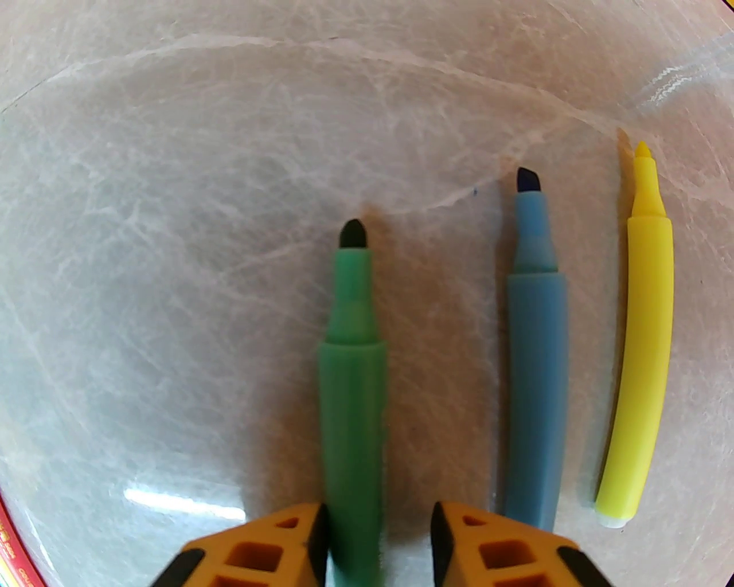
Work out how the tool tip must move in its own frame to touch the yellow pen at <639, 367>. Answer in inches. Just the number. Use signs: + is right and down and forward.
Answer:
+3.0, -1.2, +0.6
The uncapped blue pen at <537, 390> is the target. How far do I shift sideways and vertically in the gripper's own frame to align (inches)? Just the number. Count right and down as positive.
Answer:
+1.5, -1.2
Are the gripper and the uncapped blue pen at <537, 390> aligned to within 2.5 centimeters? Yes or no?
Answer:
no
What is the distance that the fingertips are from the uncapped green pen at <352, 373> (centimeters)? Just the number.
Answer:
3.9
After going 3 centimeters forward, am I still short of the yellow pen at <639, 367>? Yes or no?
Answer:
no
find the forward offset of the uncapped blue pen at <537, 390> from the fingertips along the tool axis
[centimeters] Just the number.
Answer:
0.8
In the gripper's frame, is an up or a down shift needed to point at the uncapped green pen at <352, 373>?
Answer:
up
